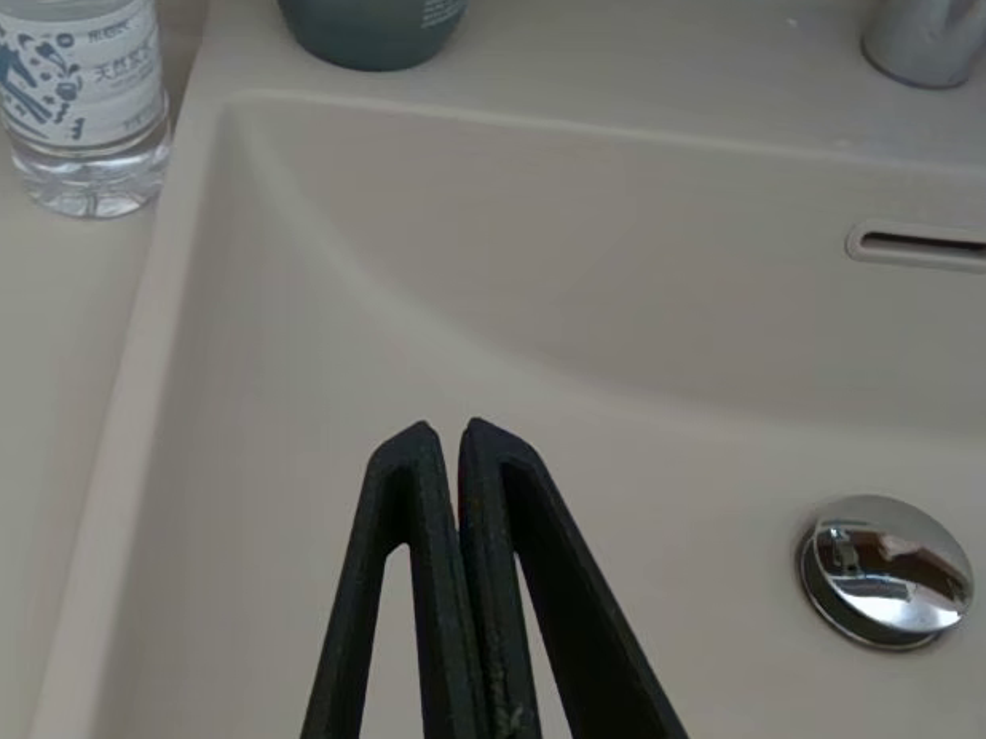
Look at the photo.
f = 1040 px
For my lab report, what is the width of the drain plug?
Somewhere near 67 mm.
How far into the scene is the drain plug, counting from the camera?
425 mm.
How far is the basin from me, looking through this camera?
Estimated at 450 mm.
